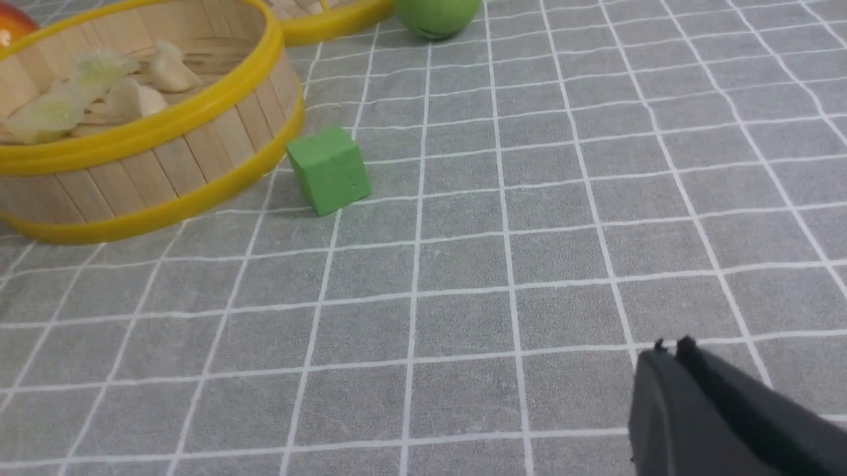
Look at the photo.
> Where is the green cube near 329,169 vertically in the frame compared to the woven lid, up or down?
down
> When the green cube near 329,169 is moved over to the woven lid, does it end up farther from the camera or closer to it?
farther
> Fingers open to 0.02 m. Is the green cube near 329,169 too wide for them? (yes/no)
yes
